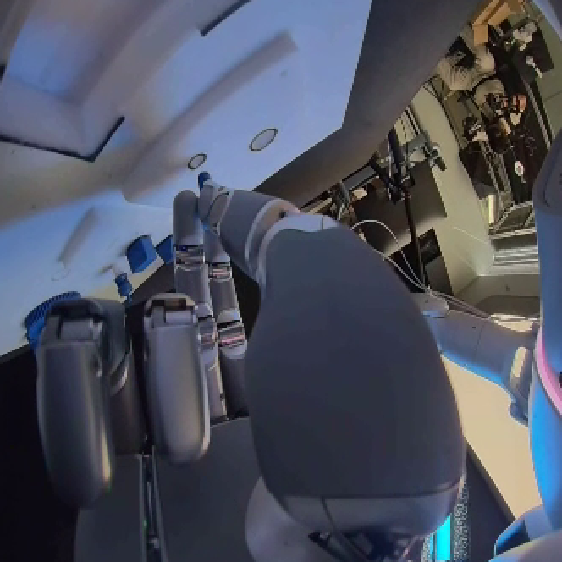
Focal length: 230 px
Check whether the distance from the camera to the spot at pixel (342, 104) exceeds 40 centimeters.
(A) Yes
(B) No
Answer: B
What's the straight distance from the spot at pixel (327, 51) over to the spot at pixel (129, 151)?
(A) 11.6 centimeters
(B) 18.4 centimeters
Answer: A
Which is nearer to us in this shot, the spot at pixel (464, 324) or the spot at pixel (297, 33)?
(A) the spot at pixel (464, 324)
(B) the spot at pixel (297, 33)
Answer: B
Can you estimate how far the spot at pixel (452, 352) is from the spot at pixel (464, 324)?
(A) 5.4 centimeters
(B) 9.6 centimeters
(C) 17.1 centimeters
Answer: A
